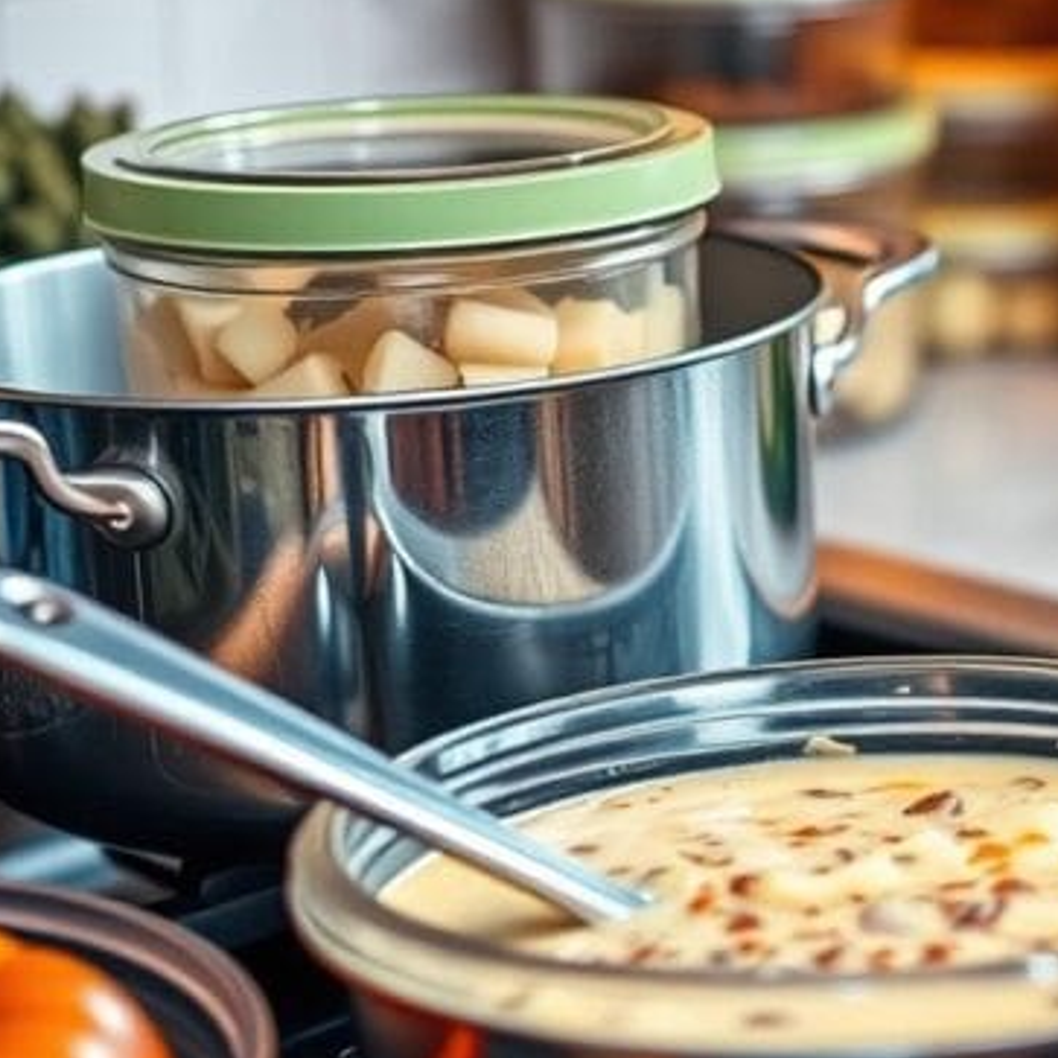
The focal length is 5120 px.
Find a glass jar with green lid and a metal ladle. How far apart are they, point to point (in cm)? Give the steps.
Glass jar with green lid: at (400, 240), depth ~ 123.8 cm
Metal ladle: at (240, 727), depth ~ 107.6 cm
Difference across the image ~ 10.6 cm
Depth difference = 123.8 - 107.6 = 16.2 cm
Total distance = sqrt(difference across the image**2 + depth difference**2) = sqrt(10.6**2 + 16.2**2) = 19.4 cm
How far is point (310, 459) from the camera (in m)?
1.207
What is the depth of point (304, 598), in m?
1.215
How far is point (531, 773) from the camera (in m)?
1.150
